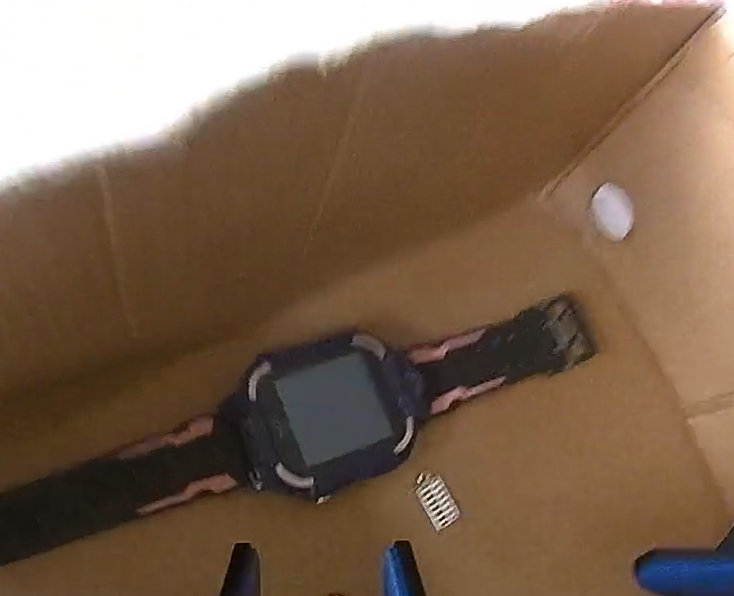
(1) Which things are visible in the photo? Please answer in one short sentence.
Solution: The photo shows a smartwatch, a small silver ladder-like charm, a white oval object, a cardboard box and some blue-and-black gripper tips.
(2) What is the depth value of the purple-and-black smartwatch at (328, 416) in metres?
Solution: 0.146 meters
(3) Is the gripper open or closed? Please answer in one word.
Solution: Open
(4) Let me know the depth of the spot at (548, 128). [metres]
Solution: 0.172 meters
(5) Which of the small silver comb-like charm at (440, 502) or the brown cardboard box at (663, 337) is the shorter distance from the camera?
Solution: The small silver comb-like charm
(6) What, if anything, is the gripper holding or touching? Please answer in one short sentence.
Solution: The gripper does not appear to be holding or touching anything.
